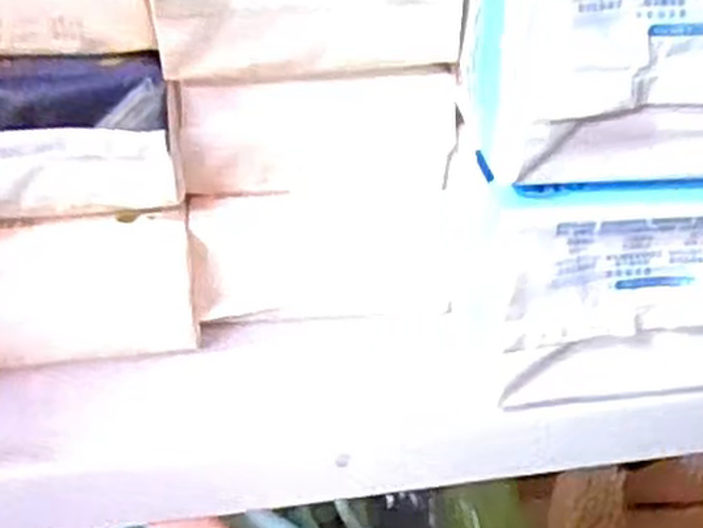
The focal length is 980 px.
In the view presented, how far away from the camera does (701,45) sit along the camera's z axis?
0.262 meters

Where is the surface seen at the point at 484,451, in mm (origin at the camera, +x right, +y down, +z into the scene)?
(43, 60, 317)

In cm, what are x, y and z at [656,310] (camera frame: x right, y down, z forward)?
(9.4, 1.4, 30.2)

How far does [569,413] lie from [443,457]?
0.044m

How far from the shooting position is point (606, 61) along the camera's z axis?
0.260 meters

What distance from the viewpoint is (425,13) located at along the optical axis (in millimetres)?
290

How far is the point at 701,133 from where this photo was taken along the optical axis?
10.79 inches

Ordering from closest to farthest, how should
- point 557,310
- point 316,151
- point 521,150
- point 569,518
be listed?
1. point 521,150
2. point 557,310
3. point 316,151
4. point 569,518

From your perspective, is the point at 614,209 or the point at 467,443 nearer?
the point at 614,209

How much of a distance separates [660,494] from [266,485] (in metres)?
0.346

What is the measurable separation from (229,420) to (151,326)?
0.044 metres

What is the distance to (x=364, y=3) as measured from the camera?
11.29 inches

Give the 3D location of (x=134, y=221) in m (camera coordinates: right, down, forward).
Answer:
(-0.071, -0.014, 0.322)

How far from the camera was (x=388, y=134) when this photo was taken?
328mm

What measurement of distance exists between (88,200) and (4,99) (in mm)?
40

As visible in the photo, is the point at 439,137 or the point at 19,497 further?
the point at 439,137

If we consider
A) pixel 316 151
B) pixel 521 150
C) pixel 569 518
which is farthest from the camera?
pixel 569 518

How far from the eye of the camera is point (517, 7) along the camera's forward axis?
0.251 metres

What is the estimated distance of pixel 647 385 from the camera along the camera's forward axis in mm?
318

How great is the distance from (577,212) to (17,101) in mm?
171

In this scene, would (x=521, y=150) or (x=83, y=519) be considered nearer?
(x=521, y=150)

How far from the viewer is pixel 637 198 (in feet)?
0.942

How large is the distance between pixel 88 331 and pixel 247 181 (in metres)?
0.072
